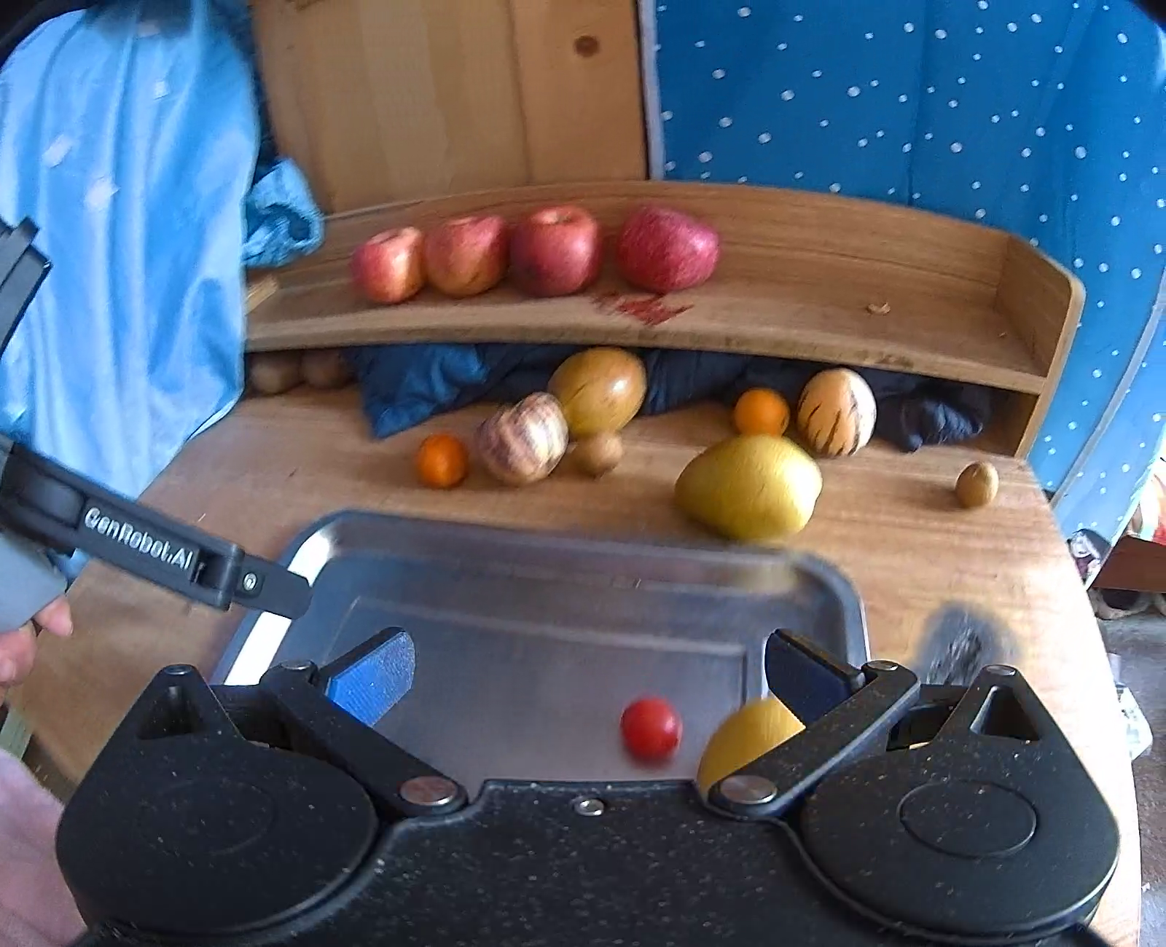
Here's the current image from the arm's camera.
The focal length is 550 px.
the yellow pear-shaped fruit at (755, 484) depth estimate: 0.249m.
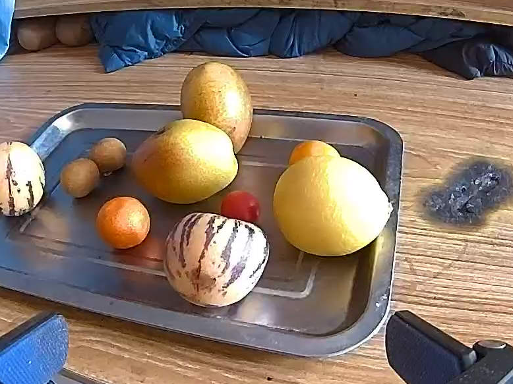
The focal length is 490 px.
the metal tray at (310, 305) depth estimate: 0.257m.
